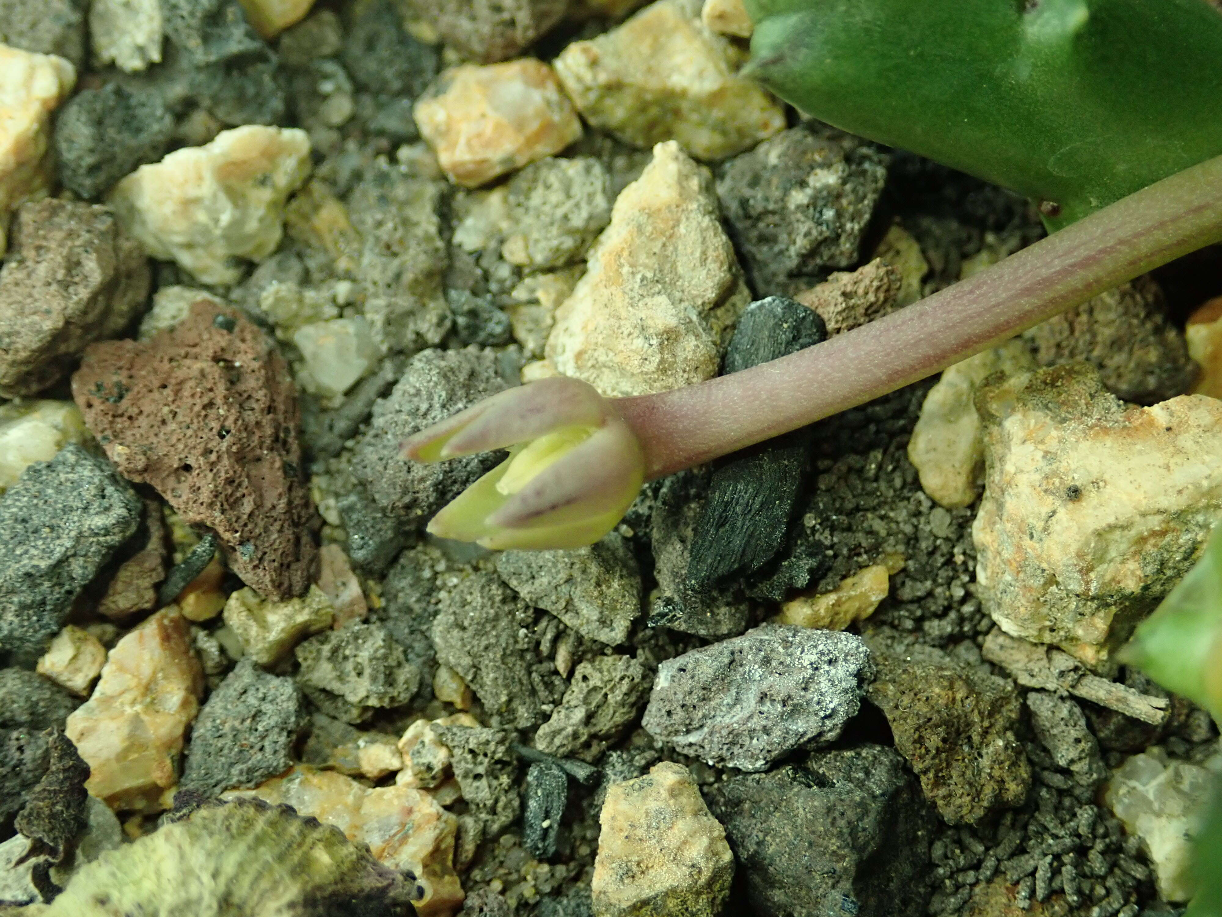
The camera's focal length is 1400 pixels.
- real distance the pebble seen at [212, 438] to the tan pebble seen at [138, 716] (cm): 1.1
- the tan pebble seen at [138, 716] observed depth (cm): 5.2
- estimated 3D distance, pixel [297, 34] to the black rock seen at [762, 467] (cm): 2.9
- the pebble seen at [212, 438] depth (from camera) (cm): 5.4
